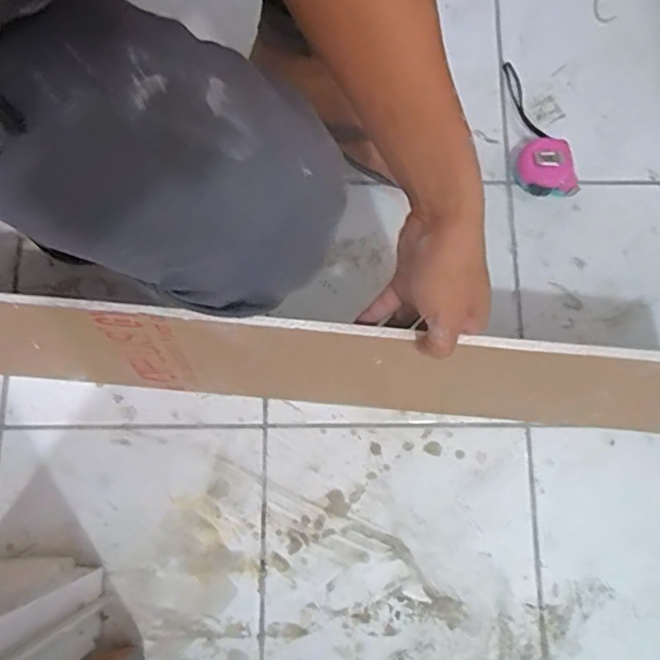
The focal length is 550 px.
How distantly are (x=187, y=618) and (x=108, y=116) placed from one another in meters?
0.50

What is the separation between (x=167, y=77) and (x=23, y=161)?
9.7 cm

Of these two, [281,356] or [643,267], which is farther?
[643,267]

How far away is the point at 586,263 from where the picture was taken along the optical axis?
2.220ft

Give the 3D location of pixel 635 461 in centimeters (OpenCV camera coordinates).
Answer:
(34.4, 14.9, 62.0)

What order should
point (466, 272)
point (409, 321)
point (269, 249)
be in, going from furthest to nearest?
point (409, 321) → point (466, 272) → point (269, 249)

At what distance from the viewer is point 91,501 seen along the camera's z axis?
23.39 inches

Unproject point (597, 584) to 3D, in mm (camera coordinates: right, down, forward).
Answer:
(290, 277, 590)

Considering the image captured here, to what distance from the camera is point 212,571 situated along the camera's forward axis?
58.5cm

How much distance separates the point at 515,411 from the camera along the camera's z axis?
606mm

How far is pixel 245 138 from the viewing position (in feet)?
1.08

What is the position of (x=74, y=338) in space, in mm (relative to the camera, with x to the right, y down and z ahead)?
(-238, 9, 510)

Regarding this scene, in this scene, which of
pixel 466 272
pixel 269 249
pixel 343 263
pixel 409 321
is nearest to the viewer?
pixel 269 249

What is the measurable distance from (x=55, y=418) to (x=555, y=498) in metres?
0.57

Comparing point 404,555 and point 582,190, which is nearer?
point 404,555

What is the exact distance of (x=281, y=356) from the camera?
565 mm

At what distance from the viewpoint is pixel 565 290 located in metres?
0.67

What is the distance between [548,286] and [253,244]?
0.46m

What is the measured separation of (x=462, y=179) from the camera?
374mm

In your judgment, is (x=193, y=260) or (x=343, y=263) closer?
(x=193, y=260)

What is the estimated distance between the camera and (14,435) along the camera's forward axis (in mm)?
611

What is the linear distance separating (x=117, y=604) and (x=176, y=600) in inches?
2.44

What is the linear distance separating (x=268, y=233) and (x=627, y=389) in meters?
0.39
